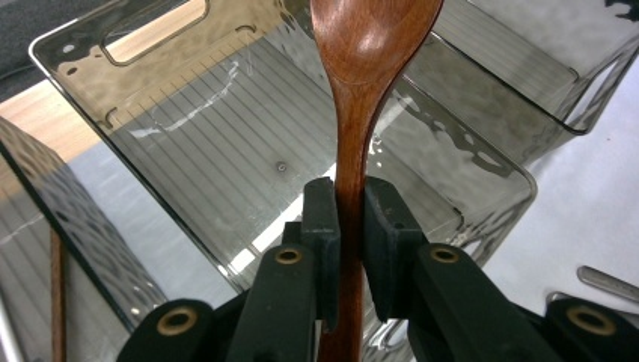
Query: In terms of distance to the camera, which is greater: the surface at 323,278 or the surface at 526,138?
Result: The surface at 526,138 sits farther back.
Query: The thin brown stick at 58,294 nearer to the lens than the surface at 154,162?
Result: Yes.
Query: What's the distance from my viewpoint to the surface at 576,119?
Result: Roughly 221 mm.
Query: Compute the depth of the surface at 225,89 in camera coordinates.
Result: I'd say 271 mm.
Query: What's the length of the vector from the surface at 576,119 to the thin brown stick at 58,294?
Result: It's about 357 mm.
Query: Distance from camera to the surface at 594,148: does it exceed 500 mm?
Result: No.
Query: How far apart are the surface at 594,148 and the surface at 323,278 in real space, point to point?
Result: Around 321 mm, point to point.
